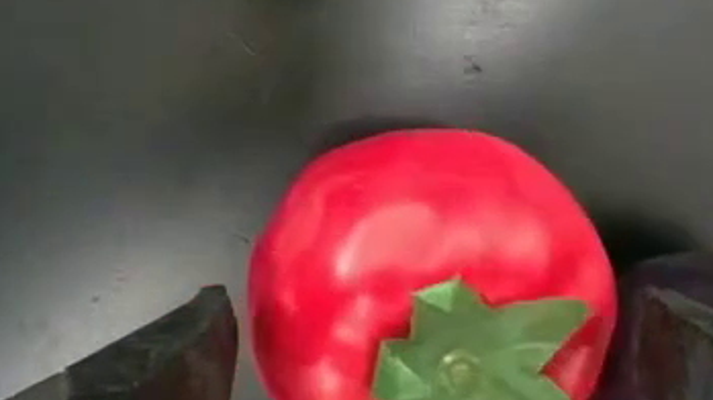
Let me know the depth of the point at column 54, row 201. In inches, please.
I'd estimate 6.2in.
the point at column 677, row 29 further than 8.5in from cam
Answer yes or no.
No
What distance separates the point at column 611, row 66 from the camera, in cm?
That's 15.5cm.
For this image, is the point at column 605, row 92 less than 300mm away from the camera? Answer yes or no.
Yes
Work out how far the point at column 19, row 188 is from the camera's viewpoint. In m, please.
Maybe 0.157m.
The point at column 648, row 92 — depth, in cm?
The depth is 15.7cm.
